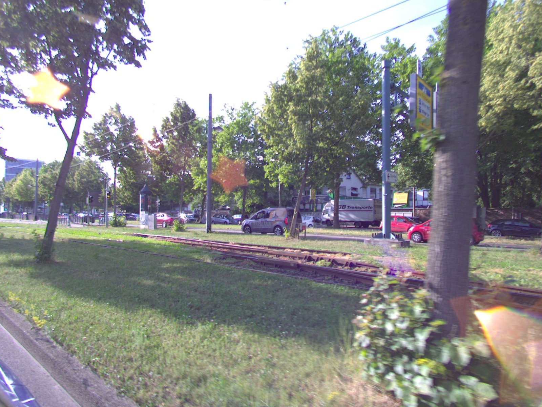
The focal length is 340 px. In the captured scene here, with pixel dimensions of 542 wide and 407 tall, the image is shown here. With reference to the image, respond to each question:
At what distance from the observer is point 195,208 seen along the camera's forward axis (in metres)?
68.5

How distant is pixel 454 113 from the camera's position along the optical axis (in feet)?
7.13

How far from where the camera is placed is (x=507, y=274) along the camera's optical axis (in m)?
7.45

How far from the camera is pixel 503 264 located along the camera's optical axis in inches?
353

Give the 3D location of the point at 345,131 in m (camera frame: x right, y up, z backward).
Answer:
(3.40, 3.22, -15.58)

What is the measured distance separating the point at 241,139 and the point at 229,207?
1407 inches

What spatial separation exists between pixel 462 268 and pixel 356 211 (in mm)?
33364

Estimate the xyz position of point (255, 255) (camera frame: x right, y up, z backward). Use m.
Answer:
(-0.48, -1.55, -10.33)

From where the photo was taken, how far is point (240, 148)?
43.6m

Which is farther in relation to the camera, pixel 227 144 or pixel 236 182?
pixel 236 182

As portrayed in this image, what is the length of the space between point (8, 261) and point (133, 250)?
388 cm

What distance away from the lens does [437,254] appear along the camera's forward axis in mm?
11194

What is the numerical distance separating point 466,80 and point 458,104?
0.48 ft

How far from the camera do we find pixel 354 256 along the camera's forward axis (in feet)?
35.4

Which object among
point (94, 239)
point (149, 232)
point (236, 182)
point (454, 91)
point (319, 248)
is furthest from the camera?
point (236, 182)

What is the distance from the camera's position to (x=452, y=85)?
86.6 inches

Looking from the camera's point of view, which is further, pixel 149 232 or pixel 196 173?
pixel 196 173

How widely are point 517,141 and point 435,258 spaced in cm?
1927

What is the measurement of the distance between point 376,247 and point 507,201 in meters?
36.3

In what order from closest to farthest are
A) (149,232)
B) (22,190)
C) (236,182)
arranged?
1. (149,232)
2. (236,182)
3. (22,190)

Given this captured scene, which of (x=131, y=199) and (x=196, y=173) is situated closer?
(x=196, y=173)

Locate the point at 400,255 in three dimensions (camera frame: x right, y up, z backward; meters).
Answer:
(4.16, -1.62, -10.88)

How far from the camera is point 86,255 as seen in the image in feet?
34.2
